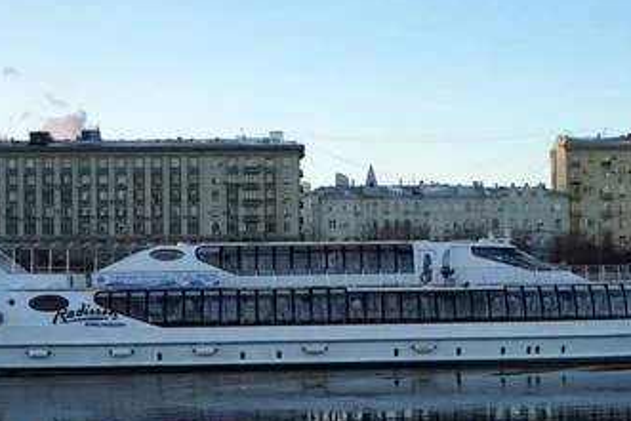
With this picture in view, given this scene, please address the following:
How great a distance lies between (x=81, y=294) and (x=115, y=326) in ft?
6.03

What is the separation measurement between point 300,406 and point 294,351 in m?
8.20

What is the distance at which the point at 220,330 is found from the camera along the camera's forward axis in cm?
4213

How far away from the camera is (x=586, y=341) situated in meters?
42.7

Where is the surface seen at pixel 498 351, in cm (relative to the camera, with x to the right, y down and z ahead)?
(713, 550, 4245)

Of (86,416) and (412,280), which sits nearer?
(86,416)

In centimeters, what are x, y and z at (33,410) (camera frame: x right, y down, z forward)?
(-875, 622, 3404)

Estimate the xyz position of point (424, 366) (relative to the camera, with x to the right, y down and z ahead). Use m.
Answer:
(4.25, 6.12, 42.67)

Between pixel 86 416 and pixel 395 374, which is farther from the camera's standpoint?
pixel 395 374

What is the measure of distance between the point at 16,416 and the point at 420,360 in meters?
16.0

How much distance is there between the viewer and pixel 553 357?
42457 mm

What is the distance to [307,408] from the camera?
1310 inches

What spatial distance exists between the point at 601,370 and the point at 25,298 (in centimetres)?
2226

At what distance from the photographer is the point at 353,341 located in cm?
4207

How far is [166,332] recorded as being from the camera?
42.0 m

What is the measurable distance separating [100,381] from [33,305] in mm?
4575

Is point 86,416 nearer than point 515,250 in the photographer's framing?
Yes

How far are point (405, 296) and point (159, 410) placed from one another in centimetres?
1329

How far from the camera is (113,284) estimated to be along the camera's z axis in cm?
4353

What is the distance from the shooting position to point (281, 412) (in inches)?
1284

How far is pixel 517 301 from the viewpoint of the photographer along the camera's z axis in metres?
43.3
